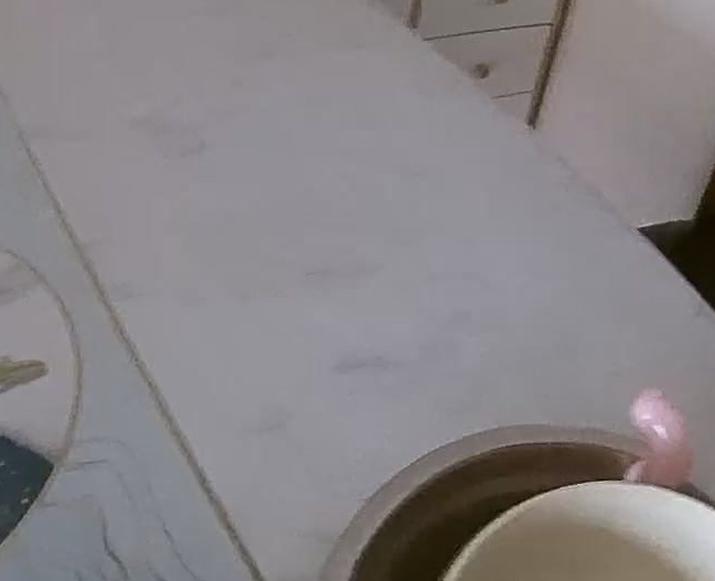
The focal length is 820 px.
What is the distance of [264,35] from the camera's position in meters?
0.612

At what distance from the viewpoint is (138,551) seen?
305 millimetres

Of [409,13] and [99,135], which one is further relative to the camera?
[409,13]

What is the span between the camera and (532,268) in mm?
454

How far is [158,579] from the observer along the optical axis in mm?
298

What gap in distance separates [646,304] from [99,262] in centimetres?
29.9

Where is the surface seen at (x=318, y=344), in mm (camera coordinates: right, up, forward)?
(-18, -26, 394)

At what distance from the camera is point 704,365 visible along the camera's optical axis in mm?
421

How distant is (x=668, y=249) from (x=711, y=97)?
0.283m

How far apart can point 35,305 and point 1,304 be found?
1.8 cm

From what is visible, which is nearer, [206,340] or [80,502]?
[80,502]

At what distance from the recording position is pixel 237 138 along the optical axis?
1.670 ft

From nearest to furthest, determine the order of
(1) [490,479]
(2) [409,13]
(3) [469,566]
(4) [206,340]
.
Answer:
(3) [469,566], (1) [490,479], (4) [206,340], (2) [409,13]

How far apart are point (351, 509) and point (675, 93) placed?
1069 mm

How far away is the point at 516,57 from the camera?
1335 mm

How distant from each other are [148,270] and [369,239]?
0.398ft

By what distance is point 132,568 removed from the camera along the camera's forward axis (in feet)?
0.982

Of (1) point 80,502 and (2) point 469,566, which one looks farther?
(1) point 80,502

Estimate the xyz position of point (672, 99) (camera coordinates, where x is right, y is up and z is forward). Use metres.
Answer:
(0.487, 0.306, 1.197)

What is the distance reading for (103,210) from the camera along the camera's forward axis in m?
0.447

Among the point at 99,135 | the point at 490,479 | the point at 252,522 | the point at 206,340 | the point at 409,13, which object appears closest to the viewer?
the point at 490,479

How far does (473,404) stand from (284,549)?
4.61 inches

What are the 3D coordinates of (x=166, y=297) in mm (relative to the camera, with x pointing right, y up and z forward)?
(-95, -2, 405)
